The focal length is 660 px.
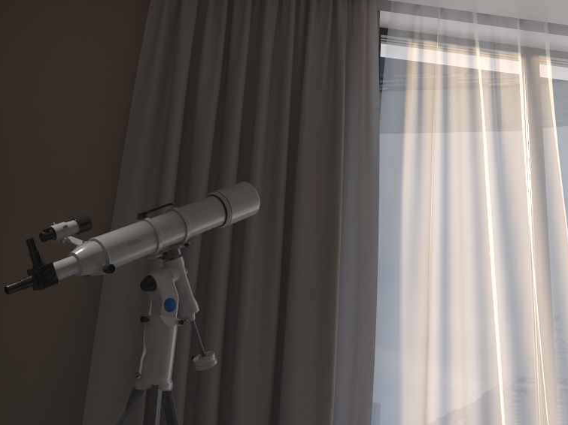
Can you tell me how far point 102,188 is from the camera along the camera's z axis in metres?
2.74

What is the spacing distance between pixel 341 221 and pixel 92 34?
136 cm

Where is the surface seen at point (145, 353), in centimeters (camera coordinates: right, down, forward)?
(-38, 39, 189)

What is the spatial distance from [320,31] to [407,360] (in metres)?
1.47

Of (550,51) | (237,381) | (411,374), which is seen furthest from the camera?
(550,51)

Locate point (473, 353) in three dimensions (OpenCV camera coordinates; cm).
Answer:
(76, 57, 265)

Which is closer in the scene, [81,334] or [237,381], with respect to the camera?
[237,381]

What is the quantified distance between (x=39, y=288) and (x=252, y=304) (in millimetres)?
952

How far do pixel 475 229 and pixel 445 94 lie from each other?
0.64 meters

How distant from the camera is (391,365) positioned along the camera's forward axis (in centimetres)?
261

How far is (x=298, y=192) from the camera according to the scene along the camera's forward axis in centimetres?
263

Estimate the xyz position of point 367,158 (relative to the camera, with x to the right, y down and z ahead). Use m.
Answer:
(0.35, -0.23, 2.76)

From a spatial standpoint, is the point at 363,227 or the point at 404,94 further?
the point at 404,94

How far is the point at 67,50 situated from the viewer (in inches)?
113

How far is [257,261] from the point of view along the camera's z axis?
2.57 metres

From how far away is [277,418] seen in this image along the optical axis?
2.48 m

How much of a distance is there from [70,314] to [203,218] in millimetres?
894

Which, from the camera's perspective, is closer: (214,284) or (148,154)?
(214,284)

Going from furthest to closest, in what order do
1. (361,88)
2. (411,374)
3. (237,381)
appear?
(361,88)
(411,374)
(237,381)

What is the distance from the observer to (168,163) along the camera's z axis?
2632 millimetres

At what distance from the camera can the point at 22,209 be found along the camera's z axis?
106 inches

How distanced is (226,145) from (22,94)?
0.89 m

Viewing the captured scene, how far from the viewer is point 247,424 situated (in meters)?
2.35
